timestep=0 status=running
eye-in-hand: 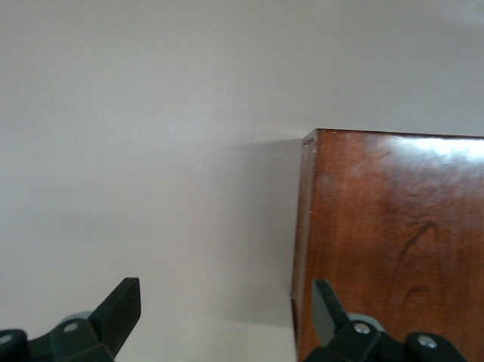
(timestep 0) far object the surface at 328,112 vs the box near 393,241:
The surface at 328,112.
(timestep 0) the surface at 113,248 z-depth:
667 mm.
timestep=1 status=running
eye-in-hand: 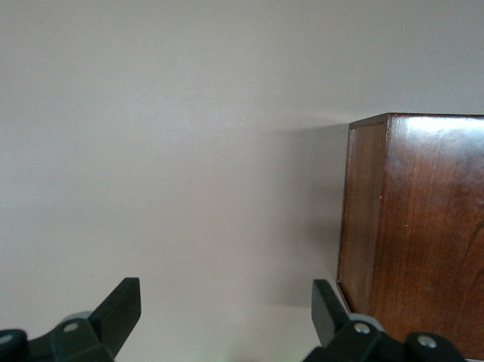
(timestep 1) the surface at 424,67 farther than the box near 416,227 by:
165 mm.
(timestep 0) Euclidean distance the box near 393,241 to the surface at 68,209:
666 mm.
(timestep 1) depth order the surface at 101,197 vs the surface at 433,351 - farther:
The surface at 101,197.
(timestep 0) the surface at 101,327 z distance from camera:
116 mm.
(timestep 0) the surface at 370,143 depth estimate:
381 mm.
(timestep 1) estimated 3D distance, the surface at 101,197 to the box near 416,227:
630 mm.
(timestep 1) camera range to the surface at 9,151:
681 mm.
